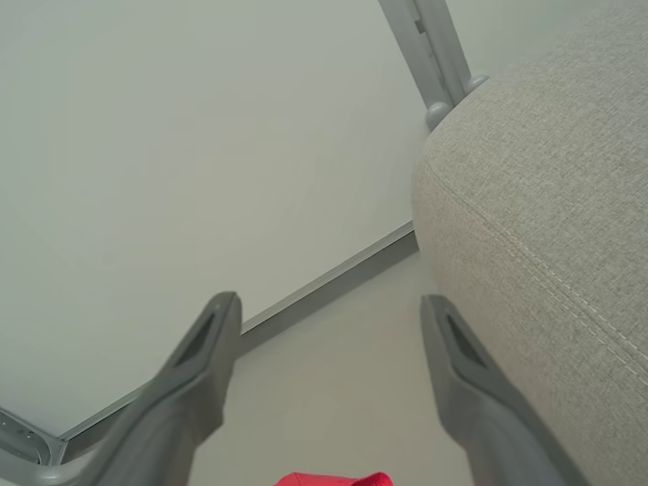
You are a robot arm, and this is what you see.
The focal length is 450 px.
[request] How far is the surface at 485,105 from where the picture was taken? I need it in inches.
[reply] It's about 15.6in away.
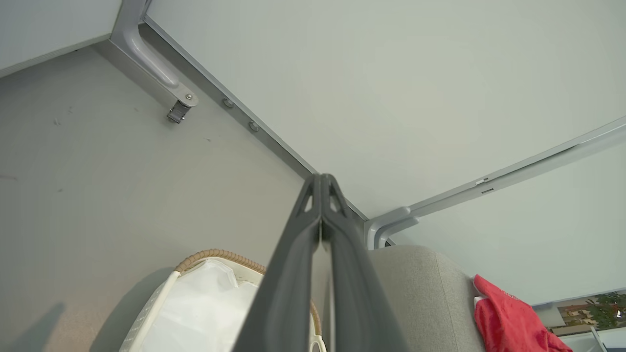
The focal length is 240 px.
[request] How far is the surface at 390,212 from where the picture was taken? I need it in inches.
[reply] It's about 36.8in away.
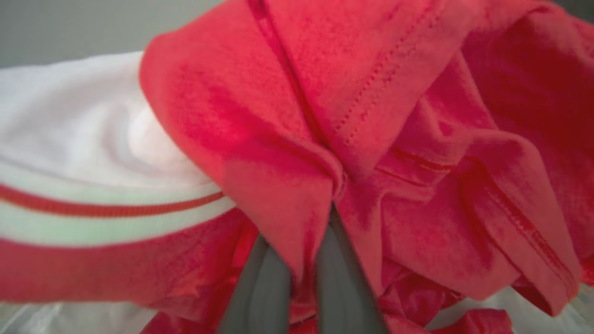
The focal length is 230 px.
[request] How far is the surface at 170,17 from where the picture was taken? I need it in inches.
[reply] It's about 9.7in away.
